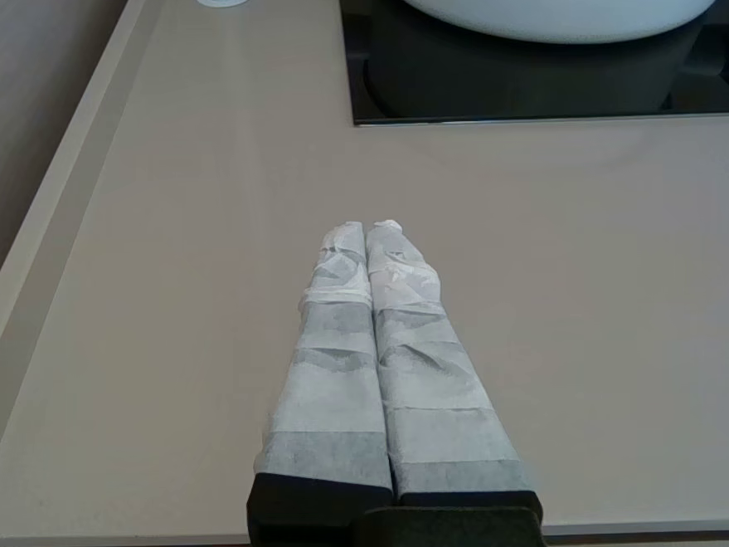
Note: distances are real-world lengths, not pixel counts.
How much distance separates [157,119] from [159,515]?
28.5 cm

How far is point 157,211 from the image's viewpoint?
0.330 m

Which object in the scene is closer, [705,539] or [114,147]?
[705,539]

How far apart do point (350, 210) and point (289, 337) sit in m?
0.104

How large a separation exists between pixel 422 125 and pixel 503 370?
206 mm

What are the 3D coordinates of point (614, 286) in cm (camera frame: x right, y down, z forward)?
(14.0, 0.8, 31.3)

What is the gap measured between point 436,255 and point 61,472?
0.224 metres

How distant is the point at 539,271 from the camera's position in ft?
1.044

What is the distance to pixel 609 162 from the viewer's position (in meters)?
0.383

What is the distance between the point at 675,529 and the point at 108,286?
0.298 metres

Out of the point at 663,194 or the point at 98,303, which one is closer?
the point at 98,303

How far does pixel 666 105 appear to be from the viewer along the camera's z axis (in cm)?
42.0

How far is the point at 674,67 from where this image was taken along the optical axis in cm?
45.1

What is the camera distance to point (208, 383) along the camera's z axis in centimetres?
25.7

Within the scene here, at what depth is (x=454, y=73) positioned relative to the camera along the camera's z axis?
0.444 meters

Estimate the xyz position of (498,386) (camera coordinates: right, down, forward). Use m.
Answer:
(0.065, 0.055, 0.267)

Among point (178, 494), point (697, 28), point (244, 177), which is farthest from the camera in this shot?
point (697, 28)

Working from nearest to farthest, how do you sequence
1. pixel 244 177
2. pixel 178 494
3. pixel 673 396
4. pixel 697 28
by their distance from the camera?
pixel 178 494
pixel 673 396
pixel 244 177
pixel 697 28

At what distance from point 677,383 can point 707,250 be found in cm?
10.3

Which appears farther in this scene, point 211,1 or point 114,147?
point 211,1

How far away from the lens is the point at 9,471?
0.222 metres

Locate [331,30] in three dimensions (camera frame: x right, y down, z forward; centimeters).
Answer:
(-3.1, -22.1, 48.4)

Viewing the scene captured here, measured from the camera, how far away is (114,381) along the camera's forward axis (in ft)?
0.831
